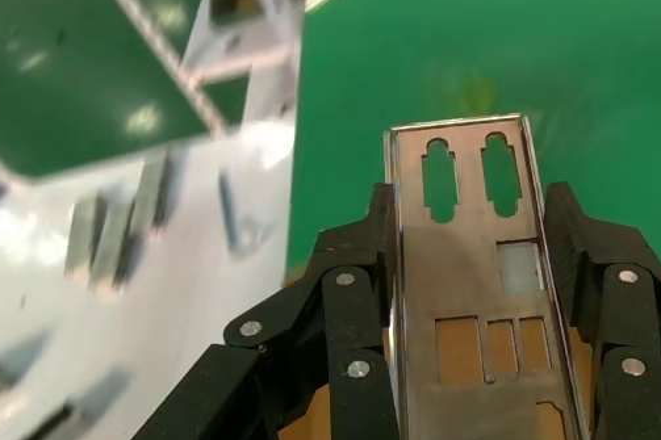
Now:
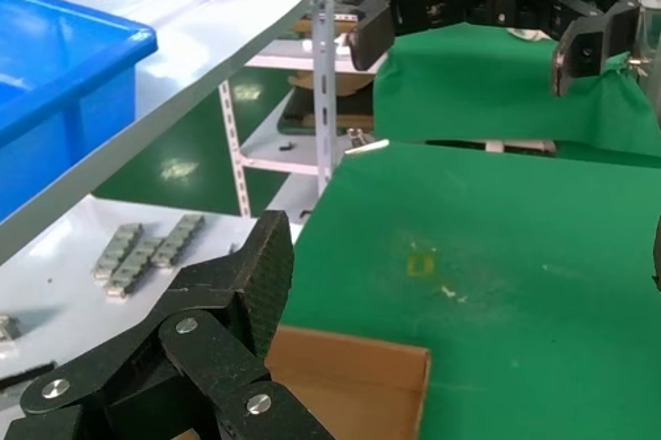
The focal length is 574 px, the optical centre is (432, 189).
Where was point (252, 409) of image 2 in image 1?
on the gripper
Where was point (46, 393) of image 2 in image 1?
on the gripper
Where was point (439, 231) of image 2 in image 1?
[479, 49]
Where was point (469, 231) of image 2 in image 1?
[518, 34]
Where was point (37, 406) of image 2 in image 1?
on the gripper
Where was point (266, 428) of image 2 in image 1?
on the gripper
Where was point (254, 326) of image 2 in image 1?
on the gripper
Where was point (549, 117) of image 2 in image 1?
out of view
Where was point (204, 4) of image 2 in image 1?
out of view
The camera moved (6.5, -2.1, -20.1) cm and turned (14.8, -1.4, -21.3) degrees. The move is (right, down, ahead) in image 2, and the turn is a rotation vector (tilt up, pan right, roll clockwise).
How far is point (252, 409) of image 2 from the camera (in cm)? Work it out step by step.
Match in image 1: it moves with the camera, so can't triangulate
Depth ≈ 8.7 cm
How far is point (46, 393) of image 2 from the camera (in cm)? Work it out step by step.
Match in image 1: it moves with the camera, so can't triangulate
Depth ≈ 9.2 cm
